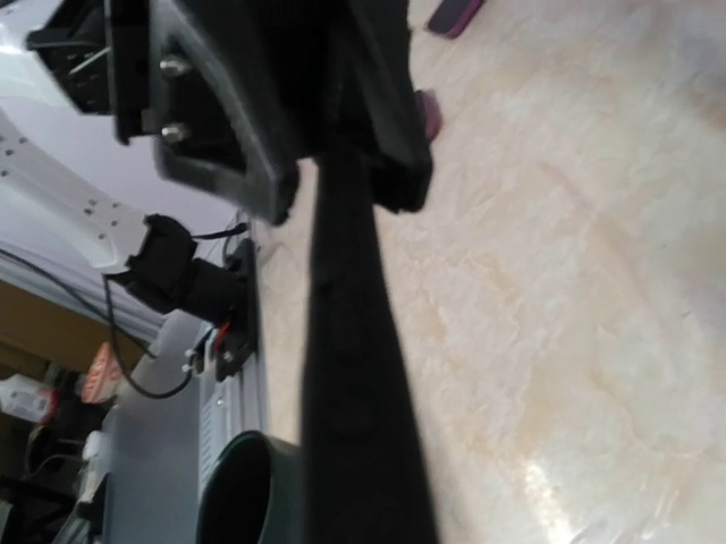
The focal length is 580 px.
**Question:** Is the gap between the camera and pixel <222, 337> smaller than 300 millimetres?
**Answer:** No.

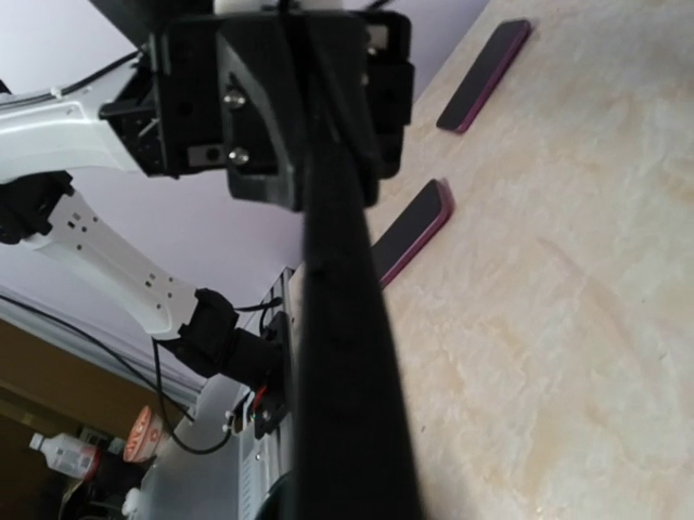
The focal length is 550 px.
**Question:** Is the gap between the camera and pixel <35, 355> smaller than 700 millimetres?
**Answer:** No.

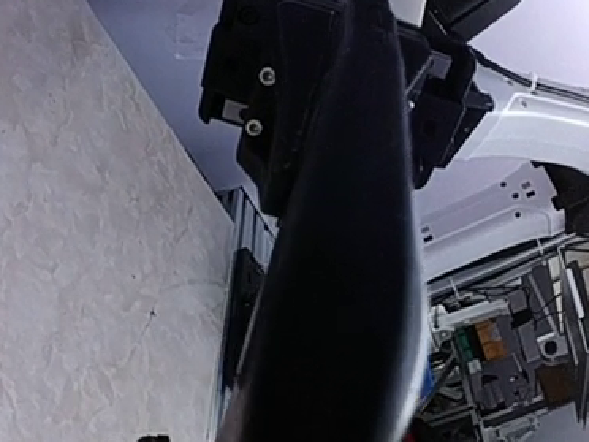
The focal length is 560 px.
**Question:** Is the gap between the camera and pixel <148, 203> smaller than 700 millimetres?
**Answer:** Yes.

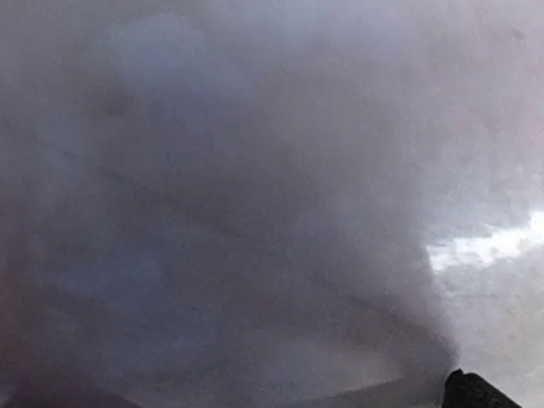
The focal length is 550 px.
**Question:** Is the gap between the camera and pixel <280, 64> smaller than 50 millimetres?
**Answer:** No.

